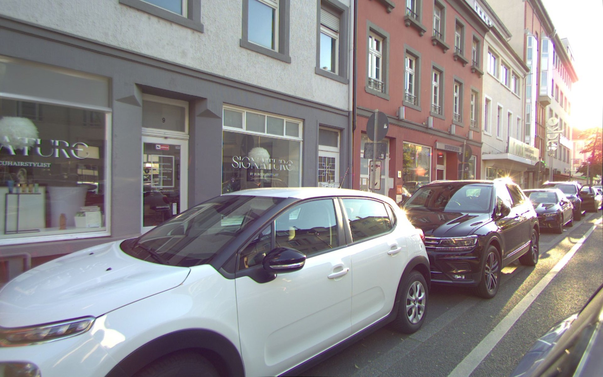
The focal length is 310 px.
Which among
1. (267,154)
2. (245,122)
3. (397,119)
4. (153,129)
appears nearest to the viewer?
(153,129)

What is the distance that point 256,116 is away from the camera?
7613 millimetres

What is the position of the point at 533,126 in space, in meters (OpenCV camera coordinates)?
(18.22, -4.38, 24.08)

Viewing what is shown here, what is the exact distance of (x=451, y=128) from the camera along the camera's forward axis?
47.0 feet

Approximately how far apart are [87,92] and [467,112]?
16306 mm

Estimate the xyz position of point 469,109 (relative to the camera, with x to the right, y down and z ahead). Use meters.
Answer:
(8.85, -3.71, 16.01)

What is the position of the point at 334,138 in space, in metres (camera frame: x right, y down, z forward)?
(1.14, -1.38, 9.55)

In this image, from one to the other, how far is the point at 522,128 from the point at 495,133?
7.02 m

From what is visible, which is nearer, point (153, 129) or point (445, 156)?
point (153, 129)

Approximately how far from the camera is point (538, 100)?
24914mm

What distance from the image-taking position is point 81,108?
495 cm

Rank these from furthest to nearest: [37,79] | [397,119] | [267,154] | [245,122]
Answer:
[397,119] > [267,154] > [245,122] > [37,79]

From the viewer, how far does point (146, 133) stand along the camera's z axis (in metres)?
6.04

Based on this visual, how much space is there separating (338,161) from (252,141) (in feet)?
10.1

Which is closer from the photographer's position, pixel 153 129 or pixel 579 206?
pixel 153 129

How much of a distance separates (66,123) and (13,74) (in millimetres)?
5123

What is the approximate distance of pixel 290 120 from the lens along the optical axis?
797cm

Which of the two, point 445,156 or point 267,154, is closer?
point 267,154

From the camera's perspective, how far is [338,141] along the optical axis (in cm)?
931

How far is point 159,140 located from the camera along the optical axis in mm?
6232

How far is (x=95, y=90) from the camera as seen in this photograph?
511 centimetres

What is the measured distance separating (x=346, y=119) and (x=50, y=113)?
300 inches

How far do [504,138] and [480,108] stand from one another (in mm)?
4734
